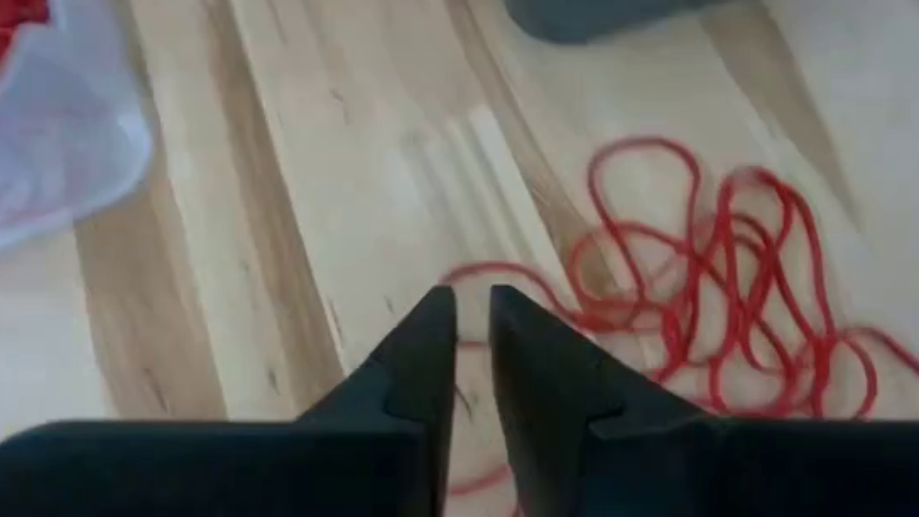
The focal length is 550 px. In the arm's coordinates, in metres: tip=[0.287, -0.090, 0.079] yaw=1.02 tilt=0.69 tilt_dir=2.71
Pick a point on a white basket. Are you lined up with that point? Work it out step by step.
White basket: at (65, 110)
Where the gripper would land if it went straight down: (483, 353)
Error right in the picture: about -0.134 m
Error up in the picture: about 0.074 m
Picture right, in the arm's axes = (cos(yaw), sin(yaw)) = (cos(1.02), sin(1.02)) = (0.523, 0.852)
Picture up, in the arm's axes = (-sin(yaw), cos(yaw)) = (-0.852, 0.523)
Move = error right * picture right + error up * picture up = -0.134 * (0.523, 0.852) + 0.074 * (-0.852, 0.523) = (-0.133, -0.075) m
Target = tip + move = (0.287, -0.090) + (-0.133, -0.075) = (0.154, -0.165) m
Distance to move = sqrt((-0.133)^2 + (-0.075)^2) = 0.153 m
Lined up (within 0.02 m)? 0.153 >= 0.02, so no
